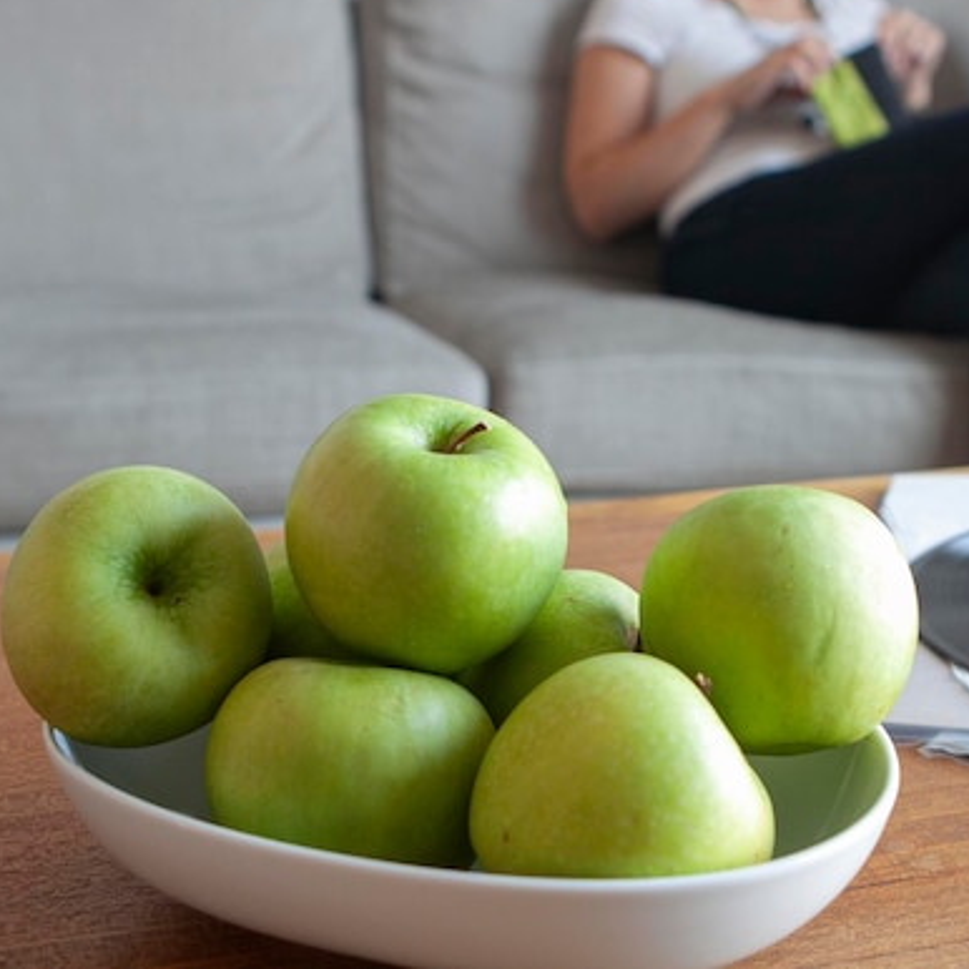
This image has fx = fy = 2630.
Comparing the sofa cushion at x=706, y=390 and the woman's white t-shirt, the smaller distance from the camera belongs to the sofa cushion.
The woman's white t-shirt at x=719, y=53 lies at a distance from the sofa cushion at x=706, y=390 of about 0.63 m.
